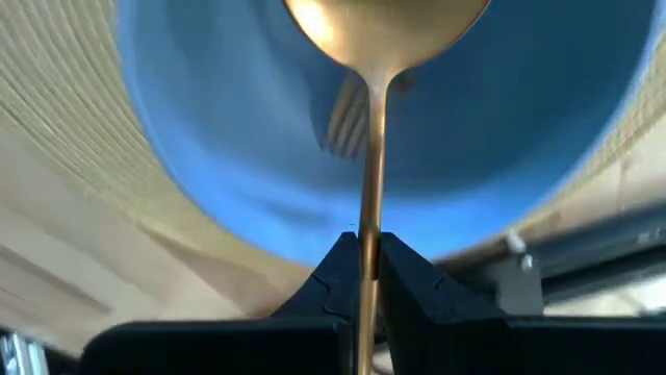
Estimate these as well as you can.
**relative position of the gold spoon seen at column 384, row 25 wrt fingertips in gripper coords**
0.003 metres to the right, 0.066 metres up and 0.018 metres forward

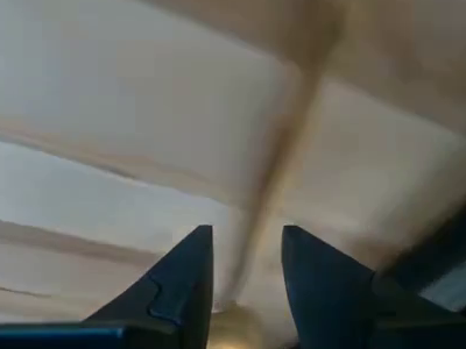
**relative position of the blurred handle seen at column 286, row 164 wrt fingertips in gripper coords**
0.012 metres to the right, 0.015 metres up and 0.021 metres forward

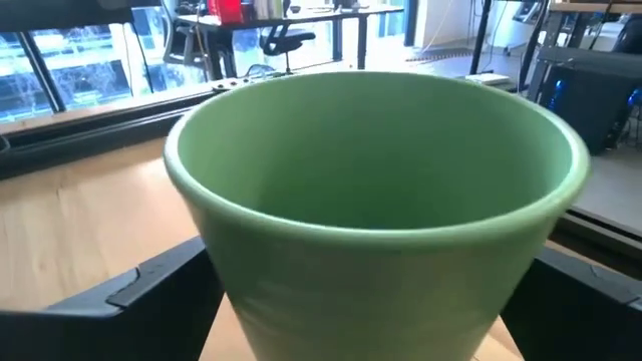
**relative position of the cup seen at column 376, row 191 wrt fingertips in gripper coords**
0.009 metres to the right, 0.007 metres up and 0.022 metres forward

